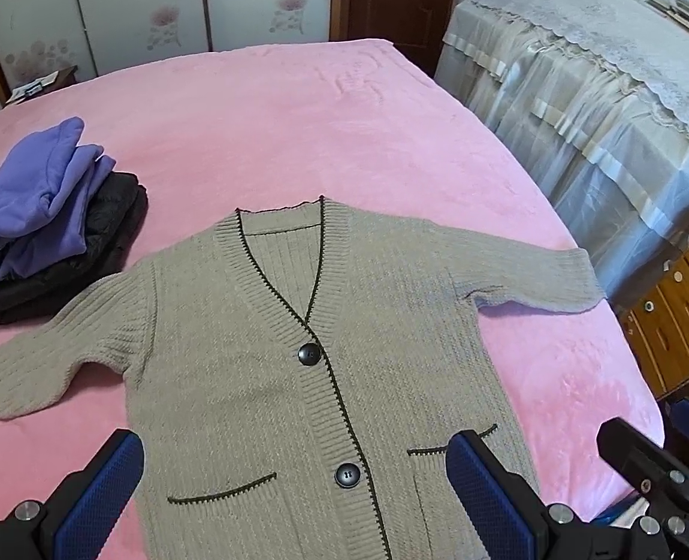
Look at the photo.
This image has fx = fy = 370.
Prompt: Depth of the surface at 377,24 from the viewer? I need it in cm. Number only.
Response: 237.6

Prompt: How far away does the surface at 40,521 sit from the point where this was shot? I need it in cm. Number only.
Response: 4.4

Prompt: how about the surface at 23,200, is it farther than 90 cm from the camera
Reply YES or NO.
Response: NO

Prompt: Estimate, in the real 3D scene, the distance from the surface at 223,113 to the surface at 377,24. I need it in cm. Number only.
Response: 225.4

